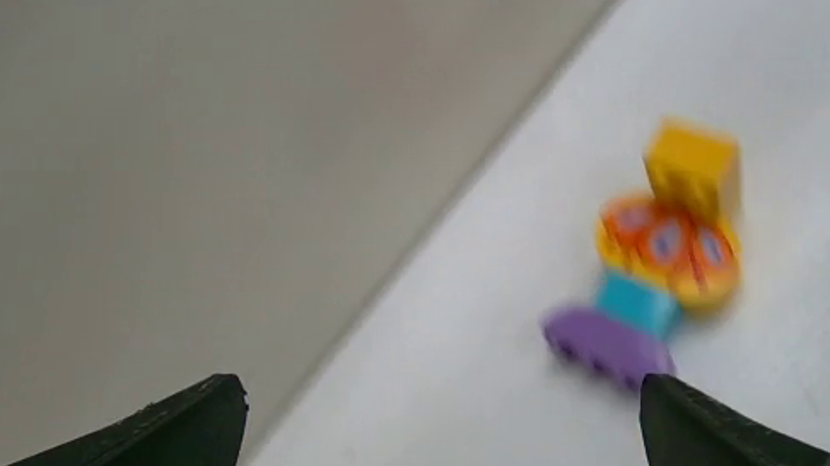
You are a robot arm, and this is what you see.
<question>If the camera pans right, will the purple curved brick seen at (619,350) drift toward the middle of the frame?</question>
<answer>Yes.</answer>
<question>Should a stitched panorama frame go on the right or left edge to reveal more space on the side of the gripper opposite the yellow lego seen at (690,161)?</question>
<answer>Left.</answer>
<question>Measuring sideways from the purple curved brick seen at (619,350), which edge of the frame, left or right, could a ruler reach in the shortest distance?</question>
<answer>Right.</answer>
<question>If this photo were mirrored side-to-side, on which side of centre would the yellow lego seen at (690,161) be: right or left?</question>
<answer>Left.</answer>
